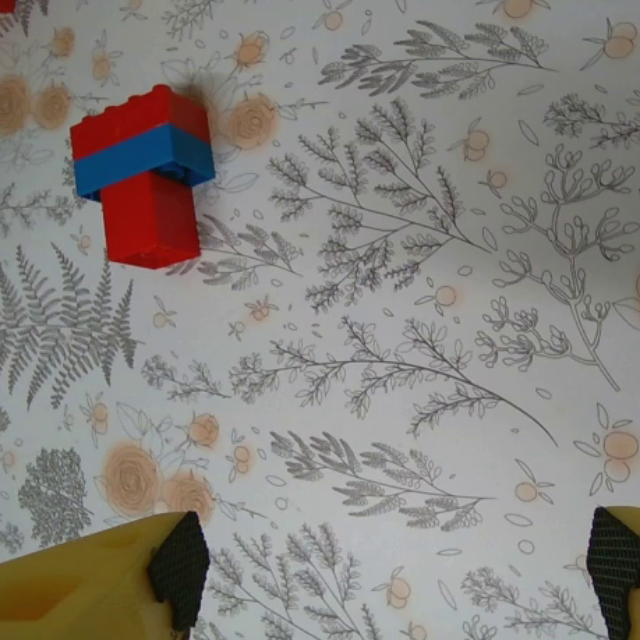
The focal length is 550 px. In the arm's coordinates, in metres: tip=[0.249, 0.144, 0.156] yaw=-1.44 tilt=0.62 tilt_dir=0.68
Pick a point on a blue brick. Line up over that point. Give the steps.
Blue brick: at (169, 151)
Spot straight below the gripper: (516, 437)
Error right in the picture ≈ -0.154 m
Error up in the picture ≈ 0.136 m
Picture right, in the arm's axes = (cos(yaw), sin(yaw)) = (cos(-1.44), sin(-1.44)) = (0.130, -0.991)
Picture up, in the arm's axes = (-sin(yaw), cos(yaw)) = (0.991, 0.130)
Move = error right × picture right + error up × picture up = -0.154 × (0.130, -0.991) + 0.136 × (0.991, 0.130) = (0.115, 0.170) m
Target = tip + move = (0.249, 0.144) + (0.115, 0.170) = (0.364, 0.314) m
Distance to move = √(0.115² + 0.170²) = 0.205 m
Lined up before the move (within 0.02 m)? 0.205 ≥ 0.02, so no
